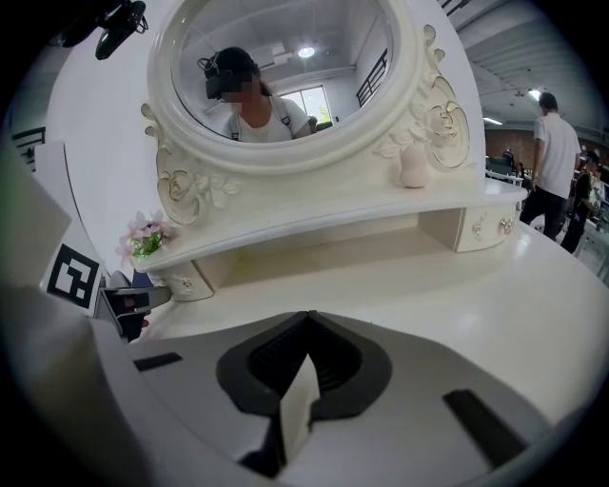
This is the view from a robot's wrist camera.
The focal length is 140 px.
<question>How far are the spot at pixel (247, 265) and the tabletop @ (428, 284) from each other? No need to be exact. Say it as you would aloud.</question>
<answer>Two hundred eighty-three millimetres.</answer>
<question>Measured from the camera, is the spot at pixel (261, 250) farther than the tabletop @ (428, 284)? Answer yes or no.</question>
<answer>Yes.</answer>
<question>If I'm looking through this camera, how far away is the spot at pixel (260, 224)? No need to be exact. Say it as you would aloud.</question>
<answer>One hundred sixty-seven millimetres.</answer>
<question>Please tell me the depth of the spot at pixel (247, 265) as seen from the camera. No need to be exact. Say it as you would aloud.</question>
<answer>Two hundred sixty millimetres.</answer>
